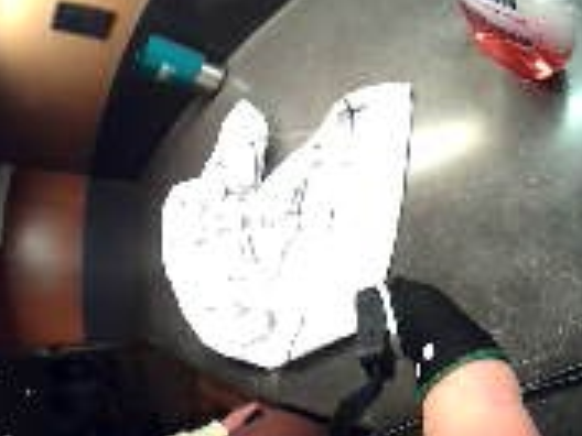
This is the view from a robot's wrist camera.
the surface at [352, 71] distance to camera - 27.9 centimeters
sensor-to-surface at [256, 67] distance - 43.0 centimeters
the surface at [200, 140] depth - 54.9 centimeters
camera-to-surface at [289, 37] distance - 37.8 centimeters
depth reading for the surface at [471, 156] - 17.8 centimeters
lens-to-surface at [411, 57] distance - 22.6 centimeters
the surface at [477, 252] depth estimate - 16.4 centimeters
spatial distance the surface at [200, 140] to the surface at [352, 71] - 38.0 centimeters
